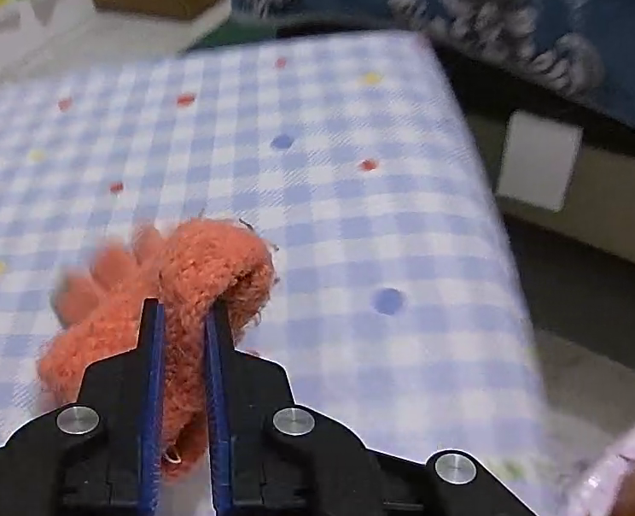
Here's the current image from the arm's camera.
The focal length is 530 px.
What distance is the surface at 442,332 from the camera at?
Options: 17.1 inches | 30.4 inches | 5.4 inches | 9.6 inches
9.6 inches
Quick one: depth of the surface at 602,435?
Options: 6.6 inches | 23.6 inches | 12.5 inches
23.6 inches
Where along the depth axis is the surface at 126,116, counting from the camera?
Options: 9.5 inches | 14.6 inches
14.6 inches
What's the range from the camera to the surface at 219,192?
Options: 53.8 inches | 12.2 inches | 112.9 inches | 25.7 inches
12.2 inches
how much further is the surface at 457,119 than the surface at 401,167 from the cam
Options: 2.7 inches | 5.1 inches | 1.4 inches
2.7 inches
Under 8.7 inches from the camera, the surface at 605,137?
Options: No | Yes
No
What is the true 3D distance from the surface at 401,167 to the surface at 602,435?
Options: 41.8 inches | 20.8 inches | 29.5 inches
20.8 inches
